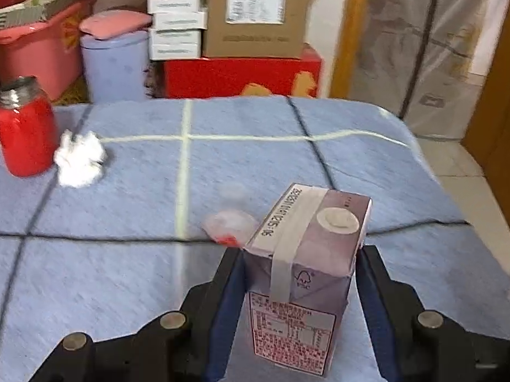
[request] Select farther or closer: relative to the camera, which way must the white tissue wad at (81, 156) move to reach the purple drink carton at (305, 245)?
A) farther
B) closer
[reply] B
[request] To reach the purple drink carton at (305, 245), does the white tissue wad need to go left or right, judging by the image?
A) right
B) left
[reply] A
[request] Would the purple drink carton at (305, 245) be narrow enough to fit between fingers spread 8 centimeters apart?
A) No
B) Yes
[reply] B
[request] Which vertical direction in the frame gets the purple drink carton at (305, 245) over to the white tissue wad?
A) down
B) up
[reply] B
